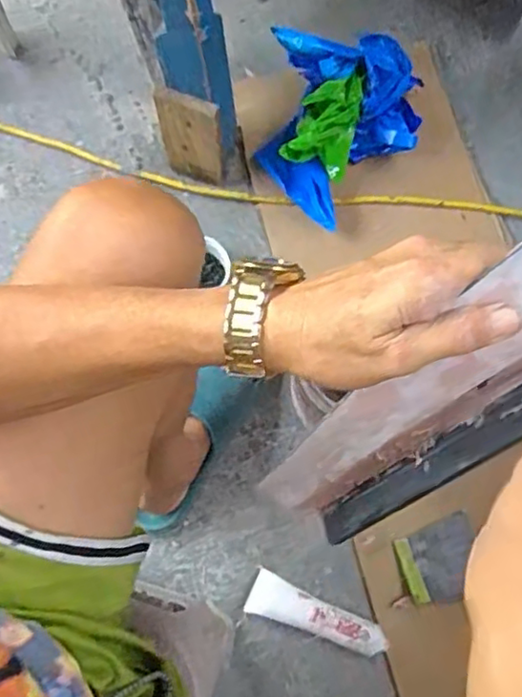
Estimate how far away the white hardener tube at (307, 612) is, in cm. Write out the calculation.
Opposite edges: (250, 589), (388, 645)
True size ≈ 17.5 cm
Size in the image = √((388 − 250)² + (645 − 589)²) = 149 px
Focal length ≈ 620 px
Distance = focal length × true size / size in the image = 620 × 17.5 / 149 = 72.8 cm
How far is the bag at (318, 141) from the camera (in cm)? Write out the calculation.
Opposite edges: (329, 39), (329, 231)
True size ≈ 27.1 cm
Size in the image = 231 − 39 = 192 px
Distance = focal length × true size / size in the image = 620 × 27.1 / 192 = 87.5 cm
